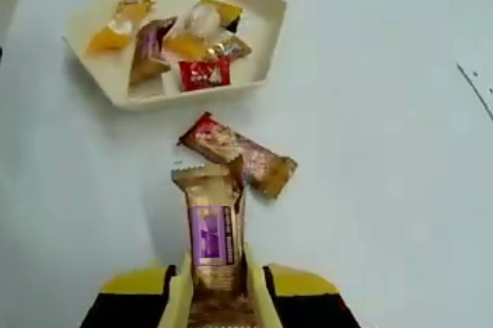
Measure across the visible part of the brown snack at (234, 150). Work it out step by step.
Physical size ~ 8.1 cm
Edge pixels: (193, 125), (286, 182)
Apparent size = sqrt((286 - 193)**2 + (182 - 125)**2) = 109 px
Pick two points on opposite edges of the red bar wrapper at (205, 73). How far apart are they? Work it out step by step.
Physical size ~ 4.0 cm
Edge pixels: (181, 76), (229, 72)
Apparent size = sqrt((229 - 181)**2 + (76 - 72)**2) = 48 px
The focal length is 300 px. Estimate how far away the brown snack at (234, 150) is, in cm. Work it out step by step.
Distance = focal length * physical size / apparent size = 300 * 8.1 / 109 = 22.3 cm
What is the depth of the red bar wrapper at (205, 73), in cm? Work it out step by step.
Distance = focal length * physical size / apparent size = 300 * 4.0 / 48 = 25.0 cm
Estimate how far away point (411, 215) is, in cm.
20.7
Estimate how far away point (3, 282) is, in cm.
16.4
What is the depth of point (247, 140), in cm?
22.0
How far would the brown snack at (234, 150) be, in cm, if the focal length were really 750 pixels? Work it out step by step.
Distance = focal length * physical size / apparent size = 750 * 8.1 / 109 = 55.7 cm
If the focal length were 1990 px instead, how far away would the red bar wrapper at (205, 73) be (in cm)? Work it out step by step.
Distance = focal length * physical size / apparent size = 1990 * 4.0 / 48 = 165.8 cm
